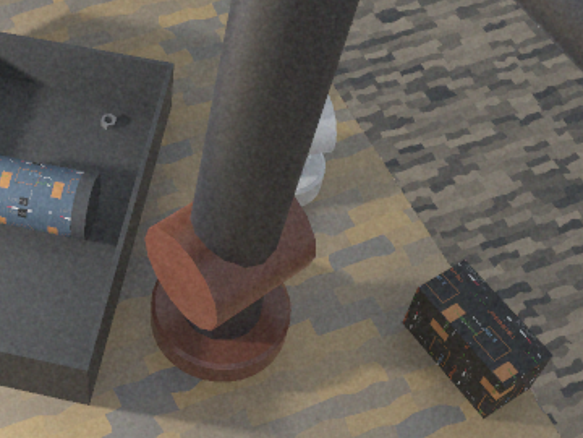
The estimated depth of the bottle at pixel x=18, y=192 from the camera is 42 inches.
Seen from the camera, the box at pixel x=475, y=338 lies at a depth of 41 inches.
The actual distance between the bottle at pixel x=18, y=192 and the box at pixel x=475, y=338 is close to 18 inches.
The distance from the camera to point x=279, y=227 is 36 inches.
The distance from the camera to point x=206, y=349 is 41 inches.
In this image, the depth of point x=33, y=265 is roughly 43 inches.
